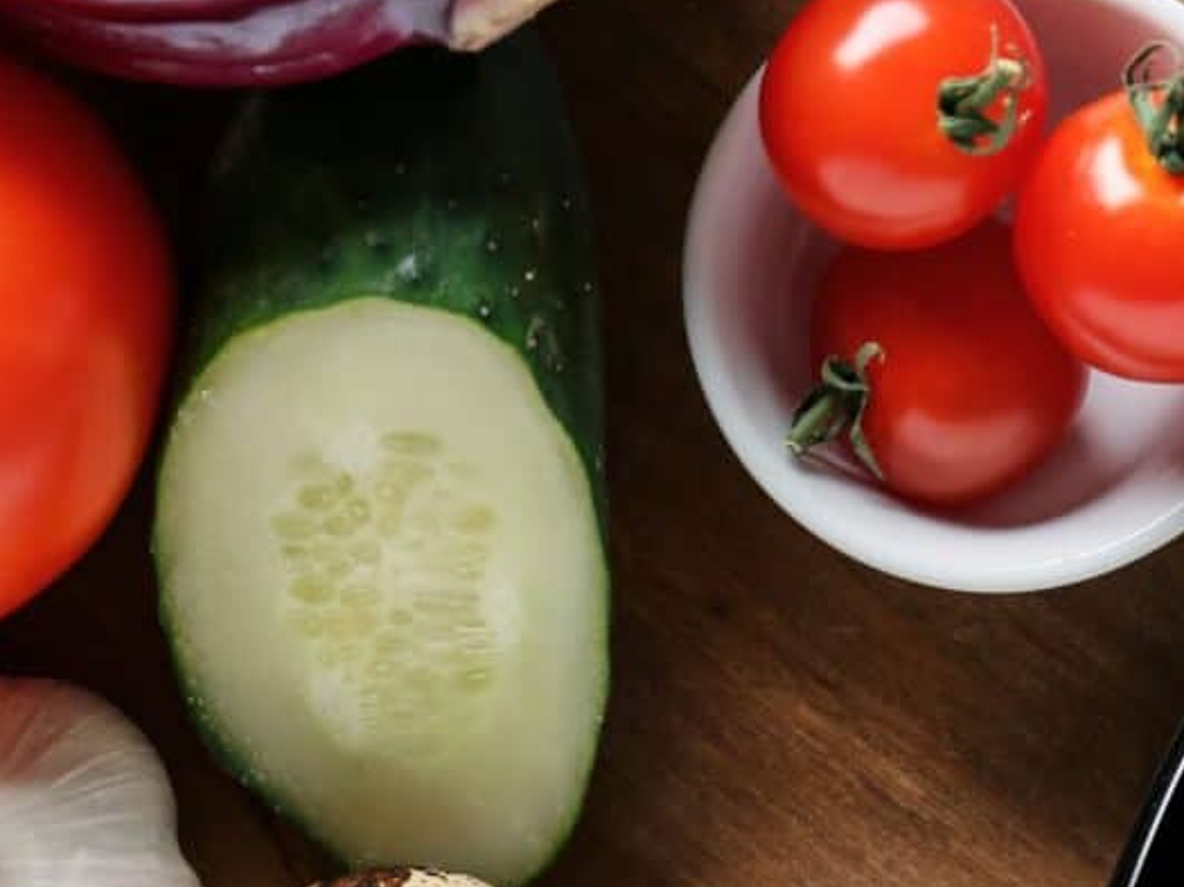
**The cucumber — depth (centimeters)?**
37.7 cm

**What's the minimum gripper opening that fits around the cucumber (centimeters)?**
4.6 cm

**How far does the cucumber at 398,463 sit from the white ceramic bowl at 1117,427 (centimeters)?**
8.1 cm

